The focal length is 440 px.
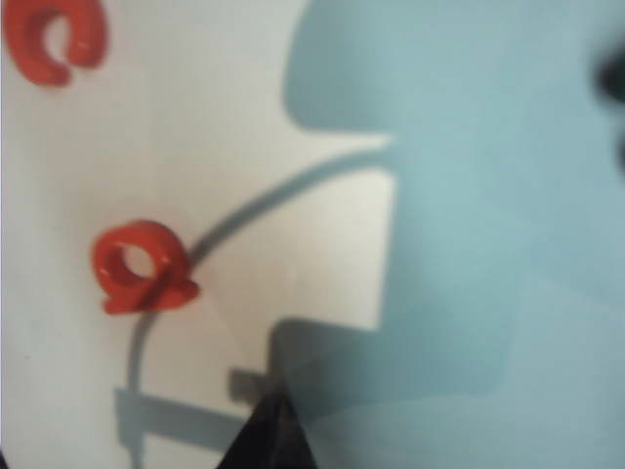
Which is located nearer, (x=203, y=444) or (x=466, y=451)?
(x=466, y=451)

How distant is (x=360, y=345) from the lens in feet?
0.309

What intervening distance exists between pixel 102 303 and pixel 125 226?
25mm

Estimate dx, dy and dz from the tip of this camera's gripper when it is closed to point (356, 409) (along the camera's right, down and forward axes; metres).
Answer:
(0.017, 0.002, 0.003)

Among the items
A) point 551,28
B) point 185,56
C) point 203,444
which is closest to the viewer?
point 551,28

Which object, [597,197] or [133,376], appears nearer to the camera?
[597,197]

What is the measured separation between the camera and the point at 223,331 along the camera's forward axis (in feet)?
0.344

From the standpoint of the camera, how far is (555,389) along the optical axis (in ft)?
0.274

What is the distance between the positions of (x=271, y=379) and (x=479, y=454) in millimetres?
47

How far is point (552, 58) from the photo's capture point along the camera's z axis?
7.1cm

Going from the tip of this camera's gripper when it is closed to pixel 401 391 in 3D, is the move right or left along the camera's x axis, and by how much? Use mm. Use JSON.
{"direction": "right", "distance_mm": 27}

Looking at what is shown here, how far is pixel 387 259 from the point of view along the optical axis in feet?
0.288

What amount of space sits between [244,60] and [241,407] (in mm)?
79

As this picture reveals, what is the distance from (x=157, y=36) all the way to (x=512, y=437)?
10.8 centimetres

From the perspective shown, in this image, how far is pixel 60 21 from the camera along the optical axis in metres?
0.098

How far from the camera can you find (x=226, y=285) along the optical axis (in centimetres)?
10.1

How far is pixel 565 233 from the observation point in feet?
0.251

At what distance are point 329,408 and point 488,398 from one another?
1.35 inches

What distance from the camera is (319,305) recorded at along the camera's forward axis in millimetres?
95

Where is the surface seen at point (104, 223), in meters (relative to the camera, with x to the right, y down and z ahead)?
(-0.052, -0.002, 0.108)

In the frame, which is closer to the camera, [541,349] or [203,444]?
[541,349]

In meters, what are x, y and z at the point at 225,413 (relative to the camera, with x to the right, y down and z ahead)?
(-0.023, 0.045, 0.111)

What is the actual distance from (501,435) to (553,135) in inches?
2.30

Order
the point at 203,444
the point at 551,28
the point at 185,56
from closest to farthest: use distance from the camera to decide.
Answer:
the point at 551,28 < the point at 185,56 < the point at 203,444

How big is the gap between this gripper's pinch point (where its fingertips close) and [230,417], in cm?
2.1

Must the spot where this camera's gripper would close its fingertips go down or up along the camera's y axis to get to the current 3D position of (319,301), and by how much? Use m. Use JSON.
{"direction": "up", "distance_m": 0.023}

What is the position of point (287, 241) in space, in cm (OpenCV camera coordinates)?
(-0.6, 0.2, 9.4)
